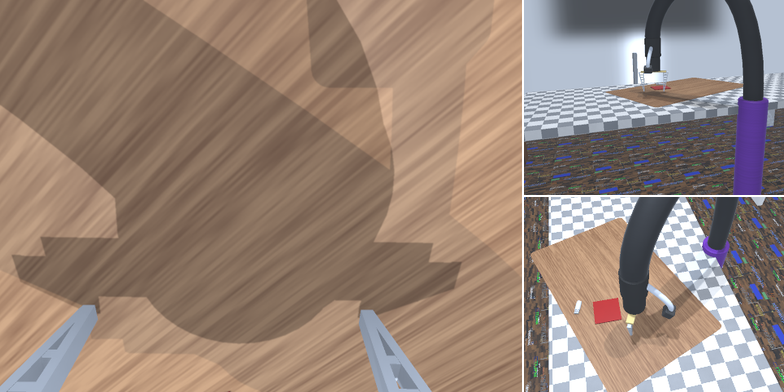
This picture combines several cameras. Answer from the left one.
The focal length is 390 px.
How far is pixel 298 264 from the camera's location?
0.110 m

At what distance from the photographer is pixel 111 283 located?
0.373ft

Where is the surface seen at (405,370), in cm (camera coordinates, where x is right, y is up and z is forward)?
(3.5, -4.2, 9.4)

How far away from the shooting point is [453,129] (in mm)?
92

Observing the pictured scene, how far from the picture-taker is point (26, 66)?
0.087 m

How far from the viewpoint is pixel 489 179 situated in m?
0.098

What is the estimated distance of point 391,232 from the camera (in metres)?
0.105

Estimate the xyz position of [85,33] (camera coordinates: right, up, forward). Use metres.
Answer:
(-0.038, 0.035, 0.084)

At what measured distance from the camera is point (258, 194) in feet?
0.330

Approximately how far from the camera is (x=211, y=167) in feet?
0.319

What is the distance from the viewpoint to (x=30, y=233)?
0.349 ft
